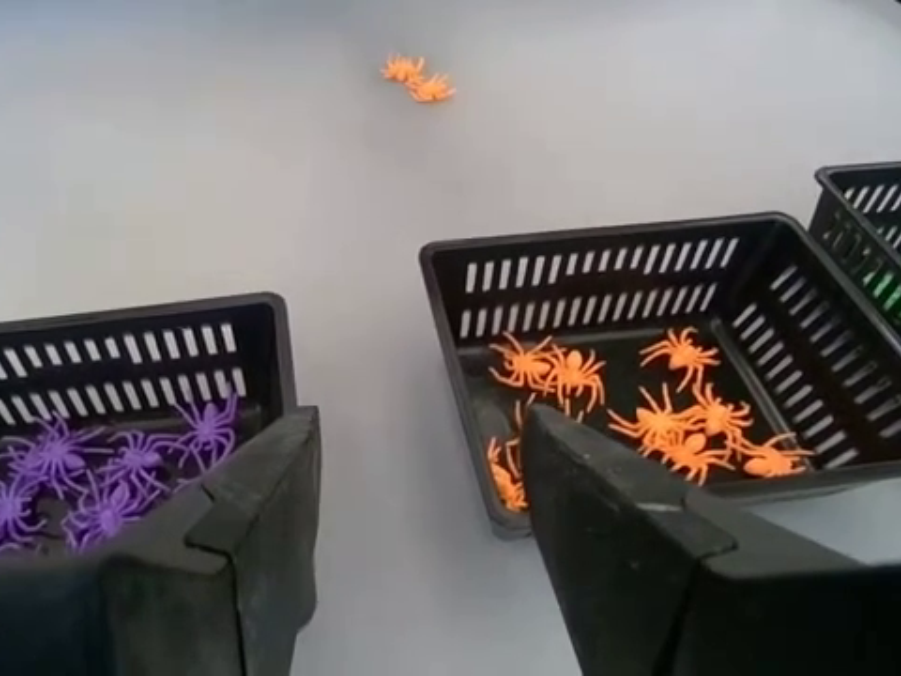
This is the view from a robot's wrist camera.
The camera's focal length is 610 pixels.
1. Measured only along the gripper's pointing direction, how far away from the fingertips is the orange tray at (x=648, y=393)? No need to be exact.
Roughly 134 mm.
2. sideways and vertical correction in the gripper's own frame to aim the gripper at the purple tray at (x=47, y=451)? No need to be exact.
Left by 131 mm and down by 65 mm.
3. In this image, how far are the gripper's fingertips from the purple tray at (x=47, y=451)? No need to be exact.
Roughly 180 mm.
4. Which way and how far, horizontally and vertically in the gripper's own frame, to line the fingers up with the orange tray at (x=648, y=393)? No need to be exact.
Right by 108 mm and down by 55 mm.
